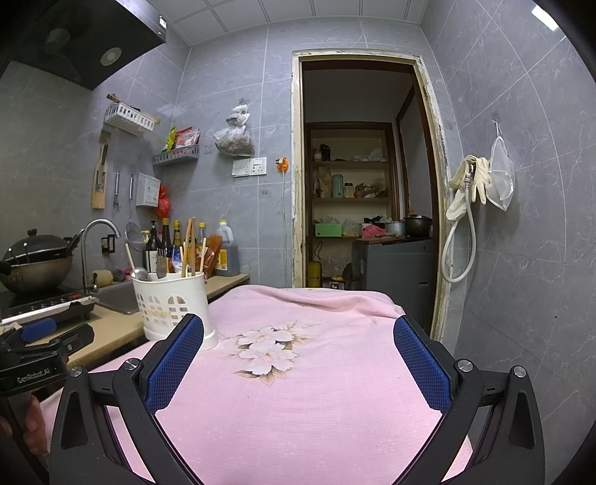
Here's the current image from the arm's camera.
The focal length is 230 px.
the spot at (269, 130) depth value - 39 in.
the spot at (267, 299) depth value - 24 in.
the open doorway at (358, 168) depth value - 88 in.
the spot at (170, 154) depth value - 39 in.
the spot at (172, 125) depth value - 43 in.
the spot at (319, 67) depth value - 41 in.
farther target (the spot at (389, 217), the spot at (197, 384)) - The spot at (389, 217).
